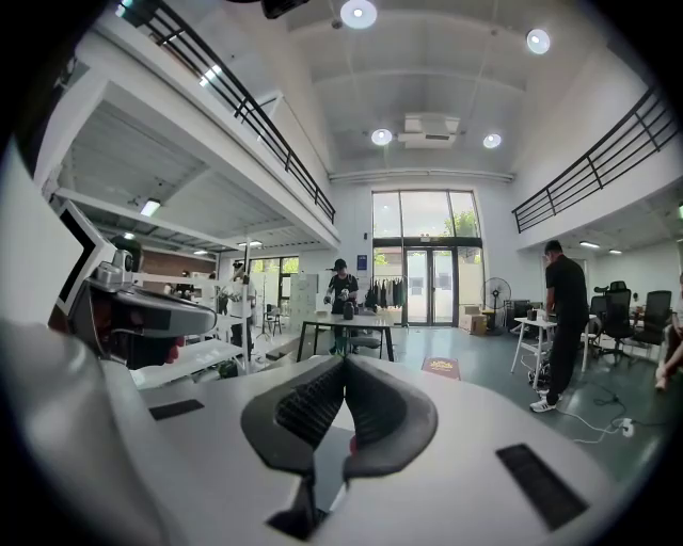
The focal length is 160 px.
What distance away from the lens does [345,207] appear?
16.645 ft

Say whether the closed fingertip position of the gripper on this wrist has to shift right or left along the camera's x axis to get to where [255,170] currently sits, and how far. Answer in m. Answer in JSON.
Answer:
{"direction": "left", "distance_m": 1.141}

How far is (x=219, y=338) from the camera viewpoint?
185.5 centimetres

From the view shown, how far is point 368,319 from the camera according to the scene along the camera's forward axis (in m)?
2.106

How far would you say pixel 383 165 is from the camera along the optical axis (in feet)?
14.735

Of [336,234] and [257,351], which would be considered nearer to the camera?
[257,351]

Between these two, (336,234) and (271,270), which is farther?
(271,270)

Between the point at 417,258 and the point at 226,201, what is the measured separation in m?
4.968

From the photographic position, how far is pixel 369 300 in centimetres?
441.6

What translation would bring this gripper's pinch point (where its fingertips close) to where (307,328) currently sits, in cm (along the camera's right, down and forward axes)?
(-112.4, 153.1, 440.7)

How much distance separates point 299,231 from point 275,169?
2.248 m

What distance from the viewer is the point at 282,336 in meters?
4.234

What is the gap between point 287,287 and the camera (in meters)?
5.329

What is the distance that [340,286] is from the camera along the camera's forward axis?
2608mm

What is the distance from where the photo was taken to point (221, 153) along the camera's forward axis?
46.17 inches

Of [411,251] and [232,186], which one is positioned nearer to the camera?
[232,186]

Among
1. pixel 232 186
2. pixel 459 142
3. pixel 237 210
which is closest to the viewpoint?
pixel 232 186

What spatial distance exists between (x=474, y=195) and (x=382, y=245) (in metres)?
3.504

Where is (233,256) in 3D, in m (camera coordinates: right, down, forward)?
(-3.533, -0.571, 4.418)

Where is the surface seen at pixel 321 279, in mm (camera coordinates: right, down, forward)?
(-731, 153, 4695)

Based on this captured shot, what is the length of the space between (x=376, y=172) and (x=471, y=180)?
3153mm

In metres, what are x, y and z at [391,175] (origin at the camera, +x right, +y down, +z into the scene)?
(1.405, -3.153, 4.560)

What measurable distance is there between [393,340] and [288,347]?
2.315 metres

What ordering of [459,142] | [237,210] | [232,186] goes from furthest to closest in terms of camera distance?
1. [459,142]
2. [237,210]
3. [232,186]

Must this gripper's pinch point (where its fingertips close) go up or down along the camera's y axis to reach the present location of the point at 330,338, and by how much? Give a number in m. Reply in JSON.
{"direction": "down", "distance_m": 1.442}

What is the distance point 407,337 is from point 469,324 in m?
1.755

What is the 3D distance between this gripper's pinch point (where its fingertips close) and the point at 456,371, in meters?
0.704
